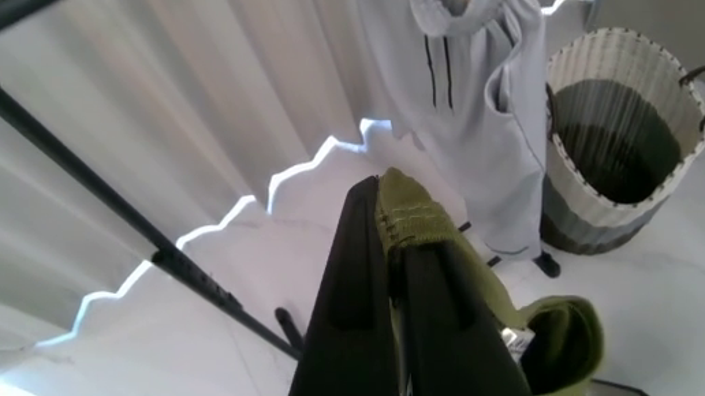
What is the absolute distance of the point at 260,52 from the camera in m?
1.266

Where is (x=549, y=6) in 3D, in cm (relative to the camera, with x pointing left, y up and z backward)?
(-80.2, 78.2, -182.4)

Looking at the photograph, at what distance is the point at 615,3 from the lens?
1612 millimetres

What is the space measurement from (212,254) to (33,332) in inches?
24.42

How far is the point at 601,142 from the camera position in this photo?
1.323 m

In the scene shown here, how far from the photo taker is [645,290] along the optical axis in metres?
1.175

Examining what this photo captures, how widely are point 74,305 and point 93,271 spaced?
166 millimetres

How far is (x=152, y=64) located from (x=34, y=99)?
0.911ft

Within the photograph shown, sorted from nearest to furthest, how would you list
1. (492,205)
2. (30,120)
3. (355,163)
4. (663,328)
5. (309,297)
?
1. (30,120)
2. (492,205)
3. (663,328)
4. (309,297)
5. (355,163)

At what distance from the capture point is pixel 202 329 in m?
1.395

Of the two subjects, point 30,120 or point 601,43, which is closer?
point 30,120

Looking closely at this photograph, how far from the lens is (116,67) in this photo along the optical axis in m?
1.079

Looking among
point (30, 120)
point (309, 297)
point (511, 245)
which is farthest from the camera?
point (309, 297)

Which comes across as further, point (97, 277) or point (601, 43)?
point (97, 277)

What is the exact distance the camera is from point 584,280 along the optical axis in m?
1.221

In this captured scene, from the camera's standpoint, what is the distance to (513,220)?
0.825 meters

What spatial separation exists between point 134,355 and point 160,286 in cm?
23.6

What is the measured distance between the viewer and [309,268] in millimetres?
1433

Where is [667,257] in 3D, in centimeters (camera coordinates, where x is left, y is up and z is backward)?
(-85.1, -16.1, -120.8)

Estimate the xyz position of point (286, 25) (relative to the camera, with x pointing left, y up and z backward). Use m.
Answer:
(0.188, 0.488, -1.255)

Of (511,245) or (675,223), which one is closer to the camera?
(511,245)

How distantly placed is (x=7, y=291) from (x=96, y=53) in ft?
2.601

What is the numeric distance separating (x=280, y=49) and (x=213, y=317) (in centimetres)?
85.5
